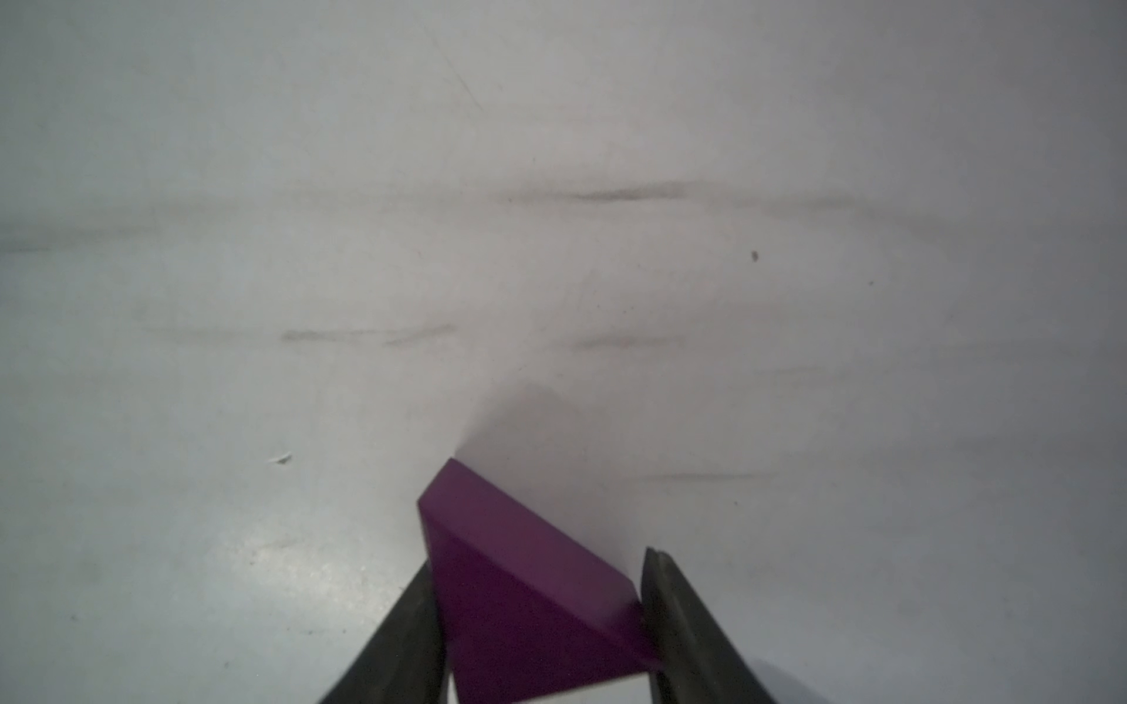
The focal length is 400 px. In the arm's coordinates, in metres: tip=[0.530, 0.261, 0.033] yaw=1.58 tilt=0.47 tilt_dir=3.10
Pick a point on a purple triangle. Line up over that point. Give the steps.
Purple triangle: at (518, 604)
Going straight down, the gripper lands at: (556, 577)
Error right in the image ≈ -0.008 m
Error up in the image ≈ 0.005 m (as if seen from straight overhead; perspective puts the point's pixel below the landing spot)
Image right, in the arm's axes = (cos(yaw), sin(yaw)) = (cos(1.58), sin(1.58)) = (-0.009, 1.000)
Image up, in the arm's axes = (-sin(yaw), cos(yaw)) = (-1.000, -0.009)
Move = error right × image right + error up × image up = -0.008 × (-0.009, 1.000) + 0.005 × (-1.000, -0.009) = (-0.005, -0.008) m
Goal = tip + move = (0.530, 0.261) + (-0.005, -0.008) = (0.525, 0.253) m
Distance to move = √((-0.005)² + (-0.008)²) = 0.009 m
Already lined up (within 0.02 m)? 0.009 < 0.02, so yes
